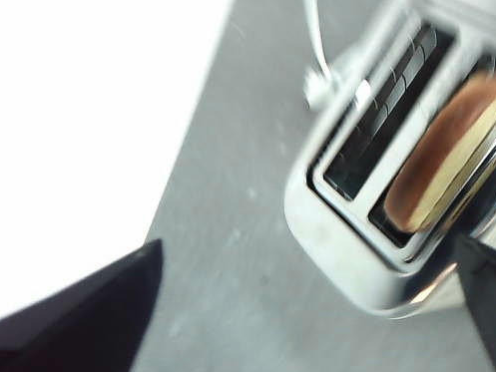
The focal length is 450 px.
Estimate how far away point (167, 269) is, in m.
0.746
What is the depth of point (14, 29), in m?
0.534
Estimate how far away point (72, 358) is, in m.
0.090
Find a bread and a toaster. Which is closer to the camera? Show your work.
Bread: at (460, 126), depth ≈ 25.6 cm
Toaster: at (492, 8), depth ≈ 28.5 cm
Compare the depths: 25.6 < 28.5
Closer: bread
